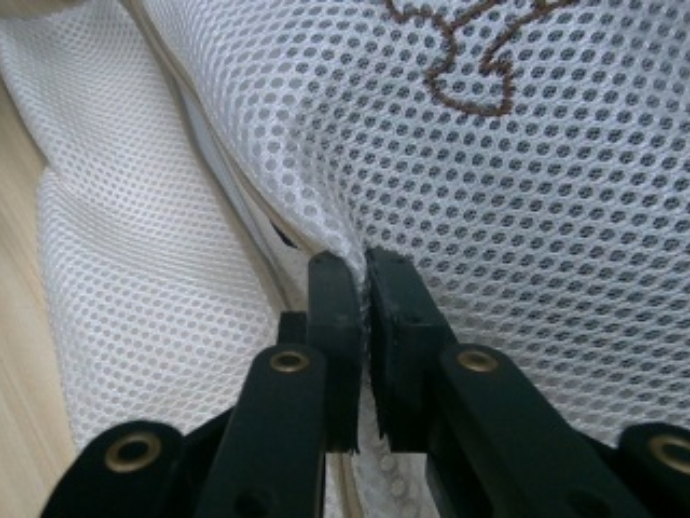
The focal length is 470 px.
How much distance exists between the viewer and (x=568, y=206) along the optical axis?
127 mm

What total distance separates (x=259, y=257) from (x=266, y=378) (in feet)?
0.419

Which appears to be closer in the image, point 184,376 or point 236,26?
point 236,26

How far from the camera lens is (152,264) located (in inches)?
7.51

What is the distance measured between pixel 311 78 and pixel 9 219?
168mm

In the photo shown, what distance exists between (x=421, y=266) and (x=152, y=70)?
177 millimetres

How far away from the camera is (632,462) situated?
0.060 metres

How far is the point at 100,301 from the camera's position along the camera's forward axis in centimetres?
18.1

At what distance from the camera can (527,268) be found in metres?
0.134

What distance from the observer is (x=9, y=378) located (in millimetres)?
181

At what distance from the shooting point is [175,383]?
171mm

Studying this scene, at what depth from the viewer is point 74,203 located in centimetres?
20.3

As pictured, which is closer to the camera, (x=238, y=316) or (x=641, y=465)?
(x=641, y=465)

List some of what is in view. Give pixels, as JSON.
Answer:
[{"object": "fabric", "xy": [365, 268]}]

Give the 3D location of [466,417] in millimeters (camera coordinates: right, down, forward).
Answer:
(16, 21, 63)

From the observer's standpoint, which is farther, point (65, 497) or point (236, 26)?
point (236, 26)

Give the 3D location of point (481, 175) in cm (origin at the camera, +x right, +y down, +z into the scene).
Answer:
(3.8, -2.3, 13.5)

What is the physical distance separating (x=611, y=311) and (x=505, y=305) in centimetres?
2.7
